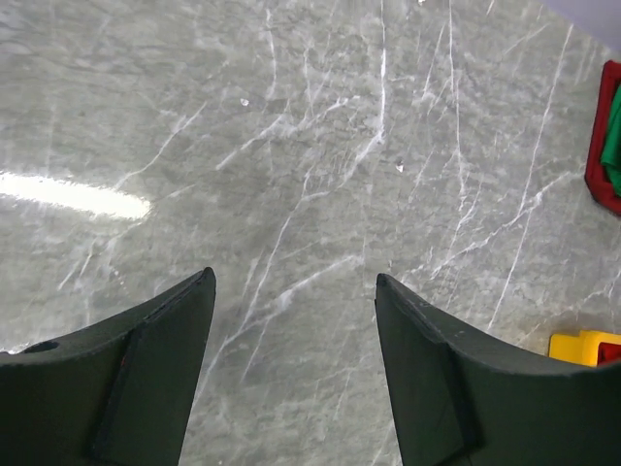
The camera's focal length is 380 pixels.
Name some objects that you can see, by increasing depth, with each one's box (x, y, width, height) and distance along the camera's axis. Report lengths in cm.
1. yellow plastic container: [548, 330, 73, 37], 45.9 cm
2. green cloth: [601, 86, 20, 110], 53.2 cm
3. red tray: [585, 60, 36, 156], 54.1 cm

